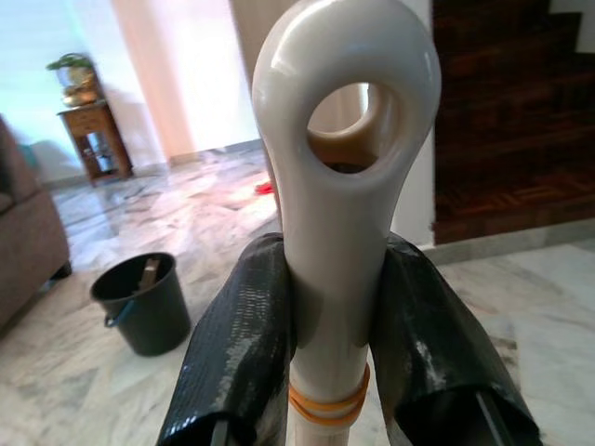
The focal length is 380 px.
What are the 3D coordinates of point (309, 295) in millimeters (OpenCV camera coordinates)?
(1, 15, 77)

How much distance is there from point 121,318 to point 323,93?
46.01 inches

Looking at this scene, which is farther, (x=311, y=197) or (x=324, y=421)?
(x=324, y=421)

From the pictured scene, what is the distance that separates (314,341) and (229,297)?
0.03 metres

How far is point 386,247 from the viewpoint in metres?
0.08

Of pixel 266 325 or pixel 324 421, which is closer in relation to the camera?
pixel 266 325

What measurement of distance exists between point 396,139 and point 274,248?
0.106 ft

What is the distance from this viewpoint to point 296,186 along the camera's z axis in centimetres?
6.4

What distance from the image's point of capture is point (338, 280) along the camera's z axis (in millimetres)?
72

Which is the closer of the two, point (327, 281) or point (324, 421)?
point (327, 281)

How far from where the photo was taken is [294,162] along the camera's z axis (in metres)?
0.06

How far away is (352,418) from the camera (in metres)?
0.11

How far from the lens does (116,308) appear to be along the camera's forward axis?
106.1 centimetres

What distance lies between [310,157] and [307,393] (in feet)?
0.22

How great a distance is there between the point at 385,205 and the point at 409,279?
0.02 metres

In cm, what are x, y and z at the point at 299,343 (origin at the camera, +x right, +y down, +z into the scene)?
(-0.1, 2.8, 8.8)

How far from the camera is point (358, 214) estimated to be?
65 mm

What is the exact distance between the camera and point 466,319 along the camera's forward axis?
0.214 feet

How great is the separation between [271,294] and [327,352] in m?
0.03

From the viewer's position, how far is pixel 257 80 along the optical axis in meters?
0.06

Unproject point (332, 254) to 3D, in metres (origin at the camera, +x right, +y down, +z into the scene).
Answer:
(0.005, 0.006, 0.069)
